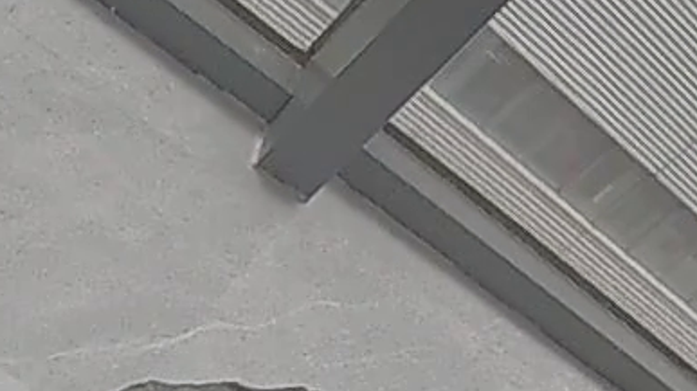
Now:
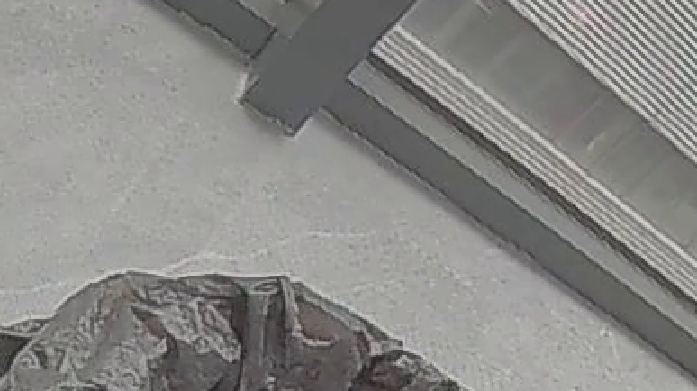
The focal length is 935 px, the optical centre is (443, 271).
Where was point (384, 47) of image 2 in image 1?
[400, 115]
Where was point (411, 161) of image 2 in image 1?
[422, 230]
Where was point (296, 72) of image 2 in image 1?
[311, 141]
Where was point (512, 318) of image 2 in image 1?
[517, 389]
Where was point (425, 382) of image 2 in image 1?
out of view
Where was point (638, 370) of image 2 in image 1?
out of view
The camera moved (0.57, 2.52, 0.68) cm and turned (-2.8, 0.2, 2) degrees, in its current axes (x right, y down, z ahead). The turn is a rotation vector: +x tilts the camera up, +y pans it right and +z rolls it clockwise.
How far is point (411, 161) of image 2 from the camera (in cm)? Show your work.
Match in image 1: (422, 230)
Lens distortion: small
Without the rotation = (422, 230) rotated by (2.8, -0.2, -2) degrees = (416, 185)
Disparity in y = 185 - 161 = 24 px
Pixels from centre = 185 - 271 = -86 px
Depth = (focal length * move down - pixels from centre * move ahead) / disparity = (935 * 2.52 - (-86) * 0.68) / 24 = (2356.2 - (-58.48)) / 24 = 2414.68 / 24 = 100.6 cm
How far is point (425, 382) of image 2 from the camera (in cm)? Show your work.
Match in image 1: out of view, so can't triangulate
Depth by eye ≈ 36.0 cm
